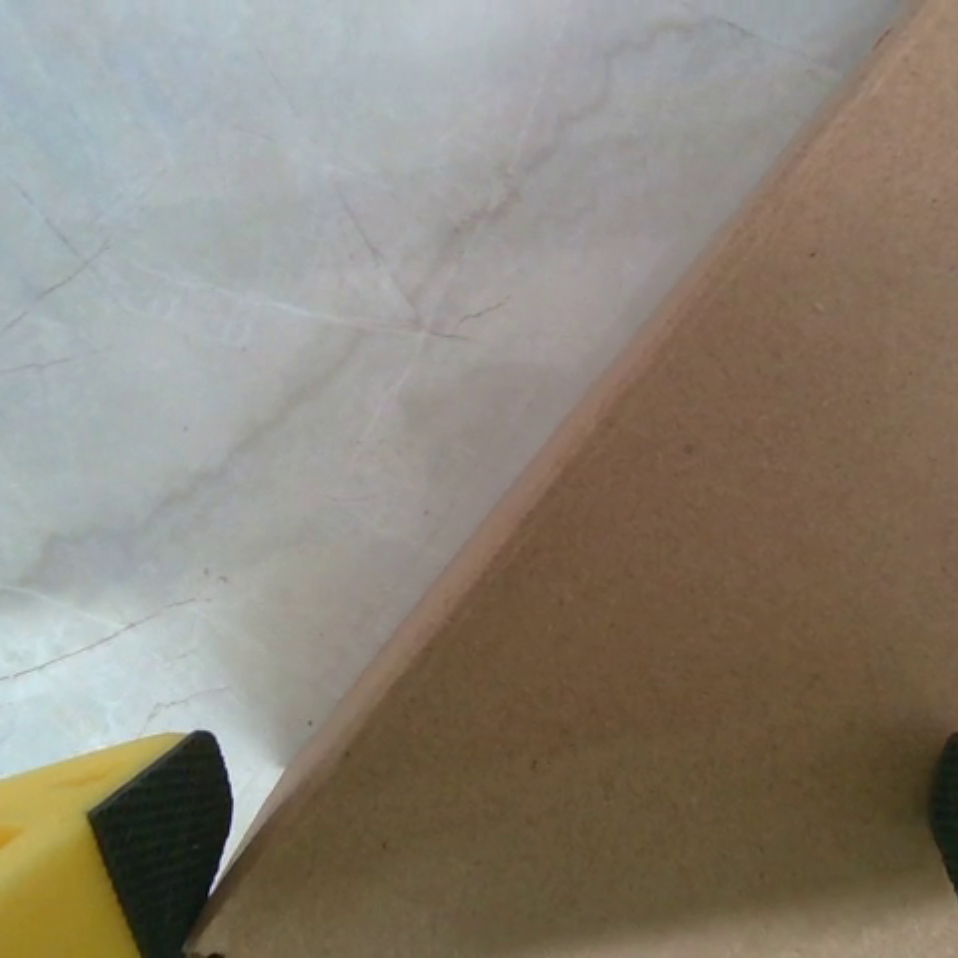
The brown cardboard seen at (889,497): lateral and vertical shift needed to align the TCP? right 3.9 centimeters, up 2.8 centimeters
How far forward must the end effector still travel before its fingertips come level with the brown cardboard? ~1.8 centimeters
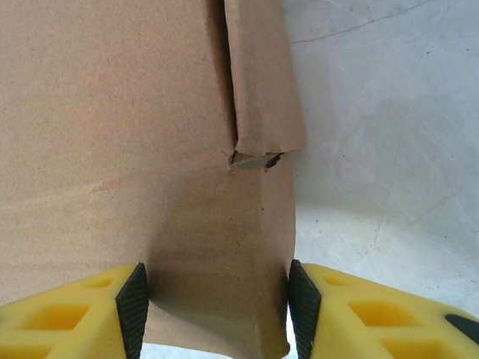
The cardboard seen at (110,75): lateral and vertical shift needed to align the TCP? left 3.6 centimeters, up 4.7 centimeters
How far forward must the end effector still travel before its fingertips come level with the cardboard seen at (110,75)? ~4.6 centimeters
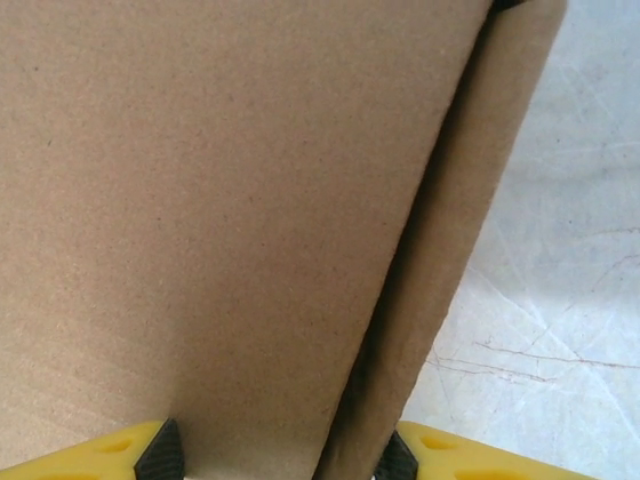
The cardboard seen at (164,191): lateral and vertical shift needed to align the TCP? left 2.1 centimeters, up 5.0 centimeters
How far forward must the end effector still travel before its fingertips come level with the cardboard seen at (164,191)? ~1.2 centimeters
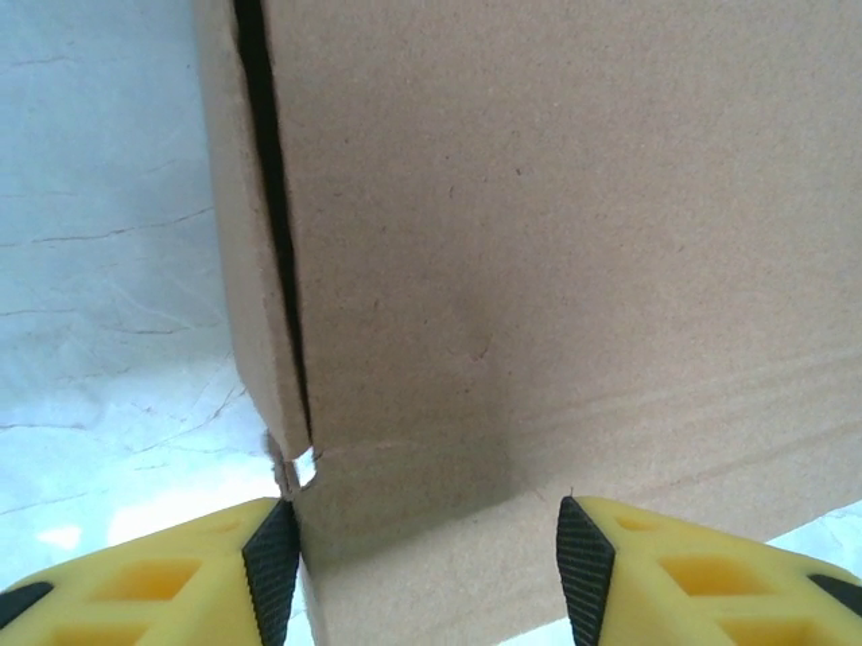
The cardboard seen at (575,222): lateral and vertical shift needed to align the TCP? right 3.4 centimeters, up 4.1 centimeters
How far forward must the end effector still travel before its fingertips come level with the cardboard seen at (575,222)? ~5.0 centimeters
